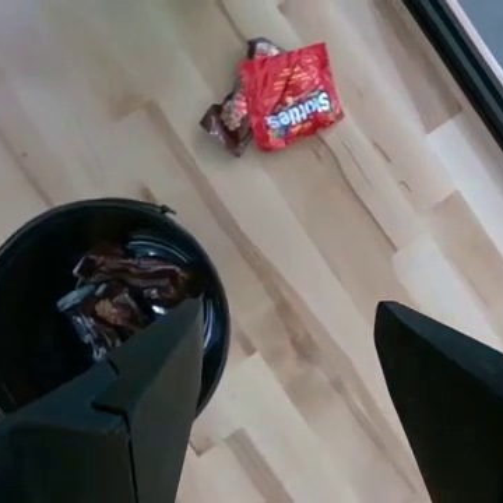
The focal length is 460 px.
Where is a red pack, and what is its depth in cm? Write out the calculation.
Pixel: (295, 106)
Opposite edges: (279, 54), (301, 135)
Span in pixels = √((301 − 279)² + (135 − 54)²) = 84 px
Real span ≈ 6.6 cm
Distance from the camera = focal length × real span / span in pixels = 460 × 6.6 / 84 = 36.1 cm
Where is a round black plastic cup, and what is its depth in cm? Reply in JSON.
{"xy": [28, 350], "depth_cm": 30.4}
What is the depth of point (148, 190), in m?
0.374
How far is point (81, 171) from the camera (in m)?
0.372
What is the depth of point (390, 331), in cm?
9.8
